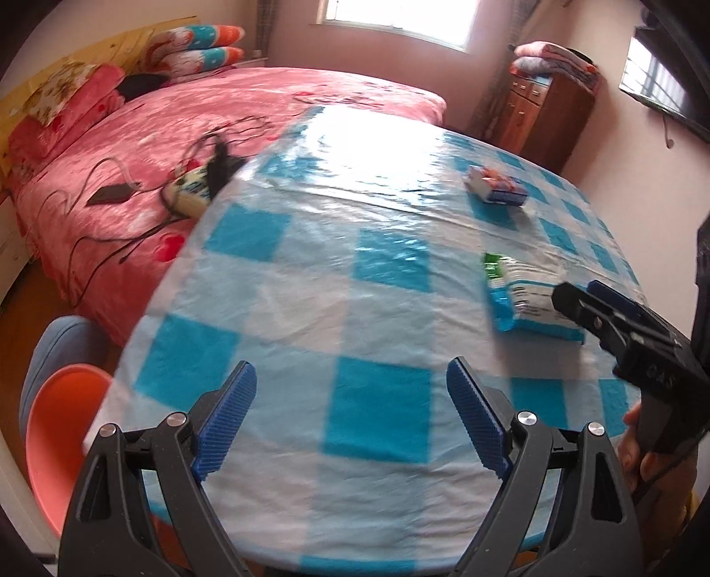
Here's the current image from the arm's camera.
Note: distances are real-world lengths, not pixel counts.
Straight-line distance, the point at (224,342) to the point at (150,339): 2.1 inches.
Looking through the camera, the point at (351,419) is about 5.0 inches away.
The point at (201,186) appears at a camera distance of 13.5 inches.
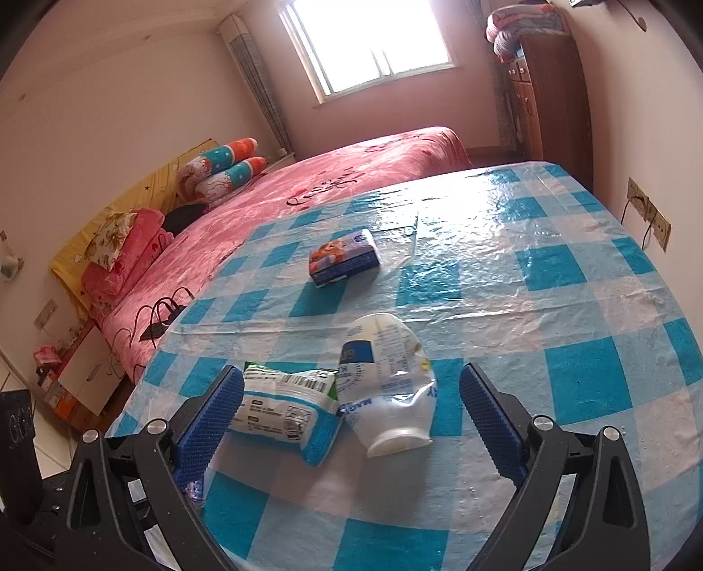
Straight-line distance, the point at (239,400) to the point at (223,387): 0.6 inches.
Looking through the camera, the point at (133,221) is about 50.4 inches away.
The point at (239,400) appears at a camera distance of 4.1 inches.
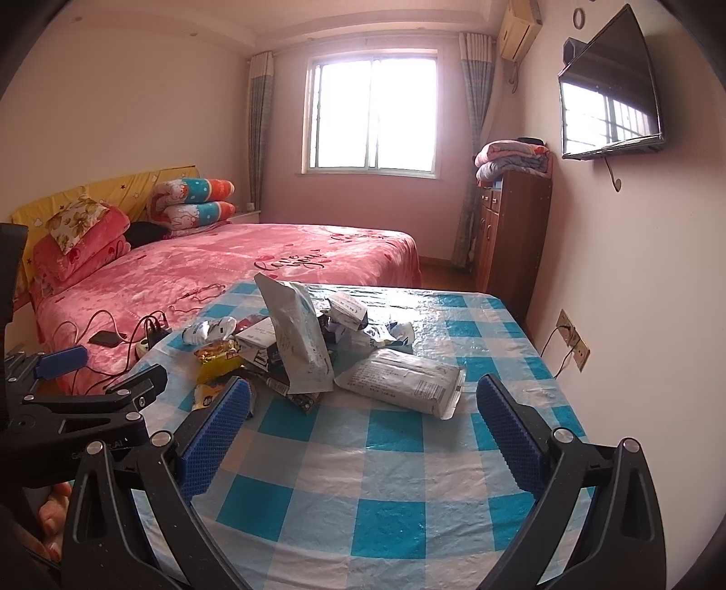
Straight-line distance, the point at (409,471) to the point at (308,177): 117.4 inches.
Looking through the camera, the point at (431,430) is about 10.4 inches away.
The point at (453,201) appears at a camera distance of 95.7 inches.
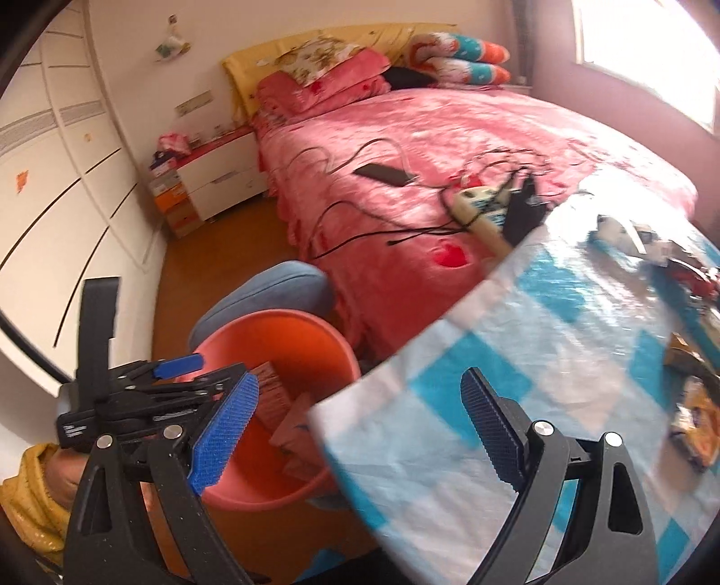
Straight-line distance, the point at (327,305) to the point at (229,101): 70.4 inches.
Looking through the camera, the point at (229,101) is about 52.9 inches away.
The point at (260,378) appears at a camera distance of 13.3 inches.
